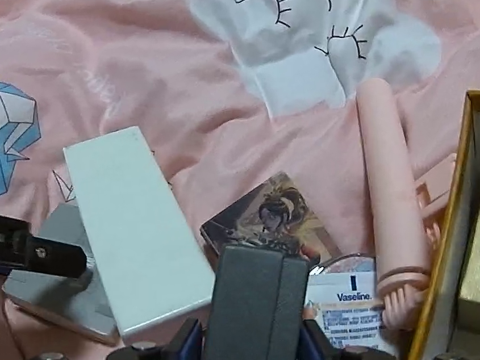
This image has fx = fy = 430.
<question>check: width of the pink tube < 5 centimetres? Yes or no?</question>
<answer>yes</answer>
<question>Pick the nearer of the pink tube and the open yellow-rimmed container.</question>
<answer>the open yellow-rimmed container</answer>
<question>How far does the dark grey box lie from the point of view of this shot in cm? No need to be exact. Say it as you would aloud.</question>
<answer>twelve centimetres</answer>
